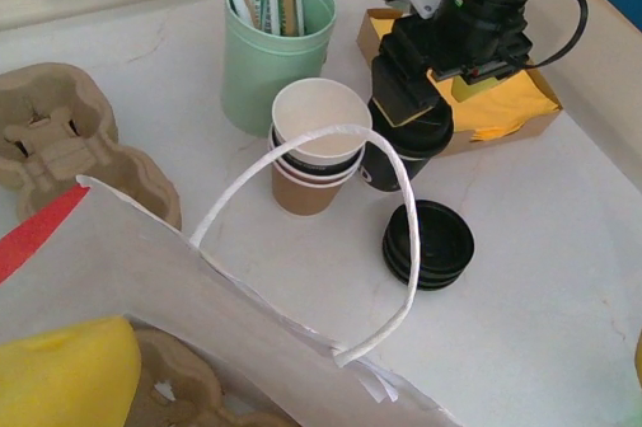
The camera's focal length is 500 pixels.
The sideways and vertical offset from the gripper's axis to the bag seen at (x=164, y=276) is 5 inches left and 5 inches down.
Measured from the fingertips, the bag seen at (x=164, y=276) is 10 inches away.
